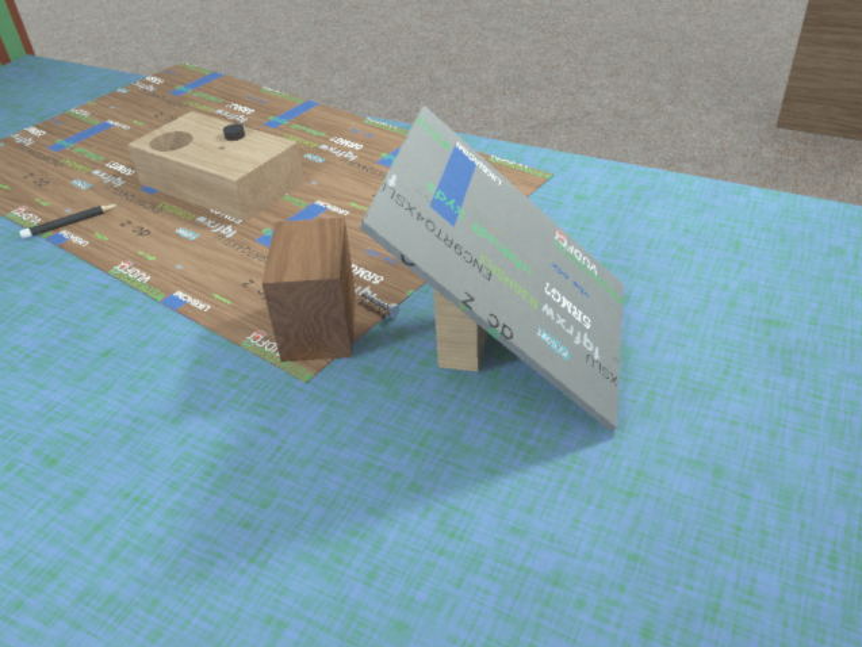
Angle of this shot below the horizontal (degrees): 40
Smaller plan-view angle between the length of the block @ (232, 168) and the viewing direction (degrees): 54
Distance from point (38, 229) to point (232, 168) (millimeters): 206
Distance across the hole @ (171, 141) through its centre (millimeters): 46
